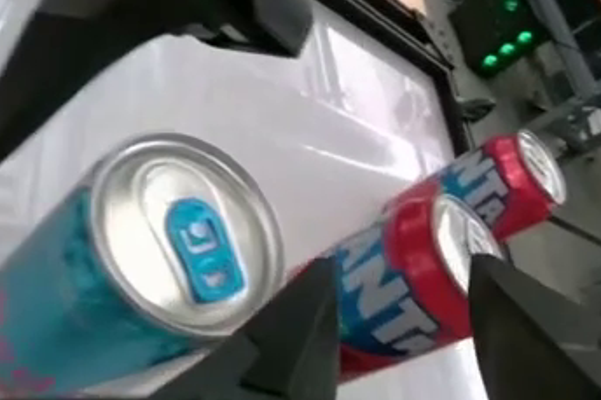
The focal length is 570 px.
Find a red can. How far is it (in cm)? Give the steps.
Position in the image: (504, 177)
Endpoints: (459, 157), (506, 237)
Size in the image = √((506 − 459)² + (237 − 157)²) = 93 px
Real size ≈ 6.2 cm
Distance from the camera = focal length × real size ÷ size in the image = 570 × 6.2 ÷ 93 = 38.0 cm
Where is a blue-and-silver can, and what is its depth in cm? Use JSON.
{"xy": [145, 268], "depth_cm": 12.2}
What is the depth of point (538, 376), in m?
0.075
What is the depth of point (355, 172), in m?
0.445
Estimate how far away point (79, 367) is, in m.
0.137
